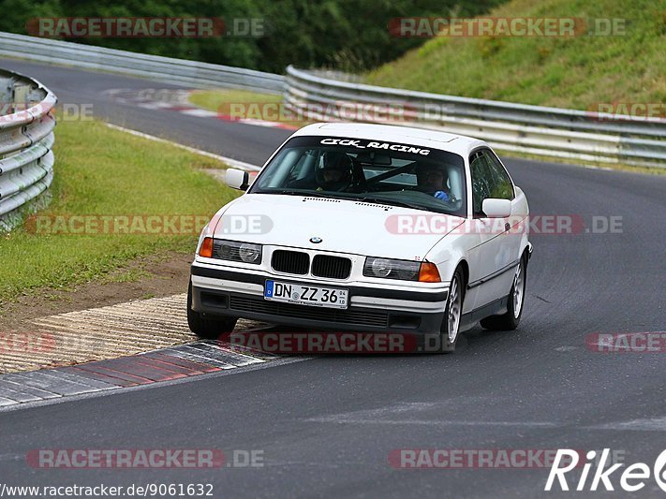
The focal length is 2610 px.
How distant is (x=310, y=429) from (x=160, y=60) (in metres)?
64.3

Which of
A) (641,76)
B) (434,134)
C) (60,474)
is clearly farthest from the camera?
(641,76)

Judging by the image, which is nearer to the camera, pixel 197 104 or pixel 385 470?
pixel 385 470

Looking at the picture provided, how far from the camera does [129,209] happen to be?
29690 millimetres

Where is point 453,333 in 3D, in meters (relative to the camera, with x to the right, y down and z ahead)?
(0.86, 0.60, 18.48)

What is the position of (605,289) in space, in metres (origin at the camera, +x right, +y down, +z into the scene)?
(2.63, 0.39, 25.17)

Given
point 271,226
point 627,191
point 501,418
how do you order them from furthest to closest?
point 627,191 → point 271,226 → point 501,418

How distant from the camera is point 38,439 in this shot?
12861 mm

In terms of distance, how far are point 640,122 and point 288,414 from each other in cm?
3592

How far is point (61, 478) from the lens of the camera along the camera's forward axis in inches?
456

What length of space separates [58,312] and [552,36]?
49778mm

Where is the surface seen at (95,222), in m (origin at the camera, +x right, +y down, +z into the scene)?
(-2.52, -0.29, 27.71)

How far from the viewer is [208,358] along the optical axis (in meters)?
17.4

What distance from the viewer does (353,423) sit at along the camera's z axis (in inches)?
547

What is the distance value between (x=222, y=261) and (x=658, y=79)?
42.9m

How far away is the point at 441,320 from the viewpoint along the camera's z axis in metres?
17.8

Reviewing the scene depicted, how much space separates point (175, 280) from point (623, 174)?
76.6 feet

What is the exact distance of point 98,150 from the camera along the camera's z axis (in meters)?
38.7

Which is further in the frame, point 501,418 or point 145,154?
point 145,154

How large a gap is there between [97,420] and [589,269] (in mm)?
14600

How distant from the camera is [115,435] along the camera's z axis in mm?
13095

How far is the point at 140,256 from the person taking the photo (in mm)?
25346

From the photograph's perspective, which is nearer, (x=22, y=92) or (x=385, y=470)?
(x=385, y=470)
